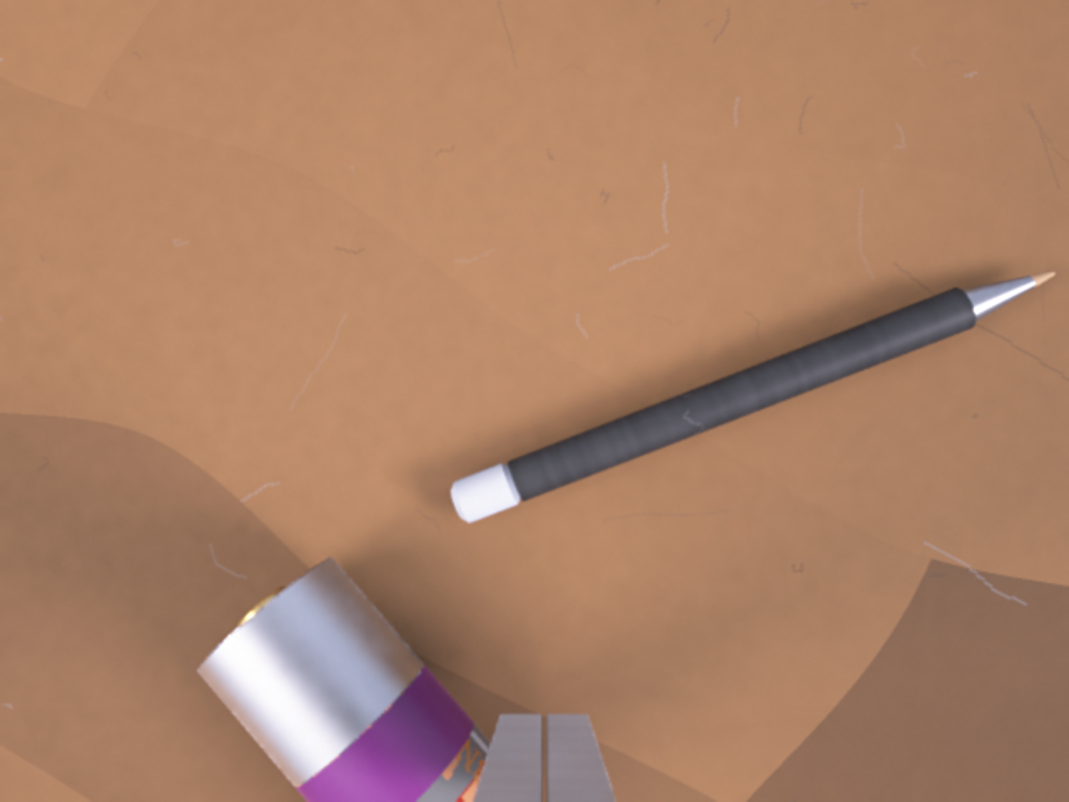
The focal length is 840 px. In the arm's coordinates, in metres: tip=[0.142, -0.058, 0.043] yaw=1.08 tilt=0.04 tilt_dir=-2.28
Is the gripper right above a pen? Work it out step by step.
Pen: at (734, 396)
Where the gripper would land: (547, 706)
Gap right in the image ≈ 0.031 m
Gap up in the image ≈ 0.053 m
Image right, in the arm's axes = (cos(yaw), sin(yaw)) = (cos(1.08), sin(1.08)) = (0.471, 0.882)
Image up, in the arm's axes = (-sin(yaw), cos(yaw)) = (-0.882, 0.471)
Move = gap right × image right + gap up × image up = 0.031 × (0.471, 0.882) + 0.053 × (-0.882, 0.471) = (-0.032, 0.052) m
Goal = tip + move = (0.142, -0.058) + (-0.032, 0.052) = (0.110, -0.006) m
Distance to move = √((-0.032)² + 0.052²) = 0.061 m
Lined up (within 0.02 m)? 0.061 ≥ 0.02, so no
